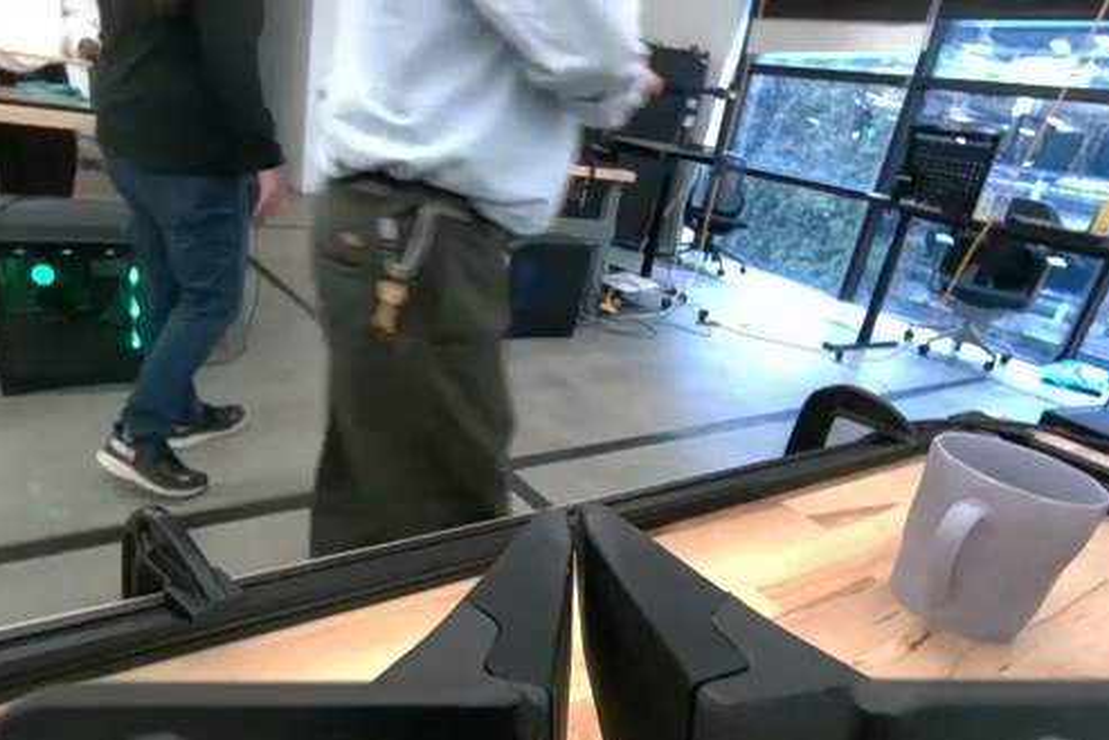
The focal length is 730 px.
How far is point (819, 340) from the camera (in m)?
3.837
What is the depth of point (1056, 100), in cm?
361.8
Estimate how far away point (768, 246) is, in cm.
449.3
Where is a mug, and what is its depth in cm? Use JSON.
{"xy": [1006, 509], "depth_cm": 39.4}
